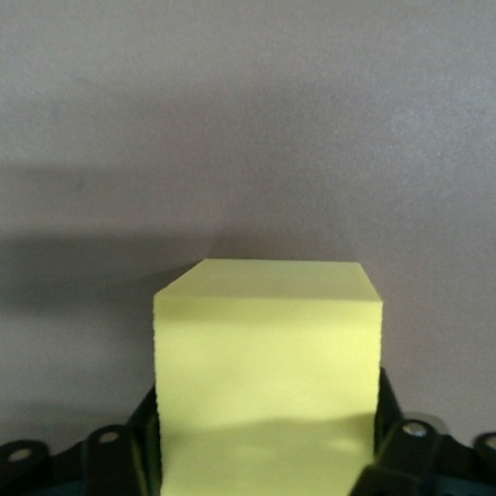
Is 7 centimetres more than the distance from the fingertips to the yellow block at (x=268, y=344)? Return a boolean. true
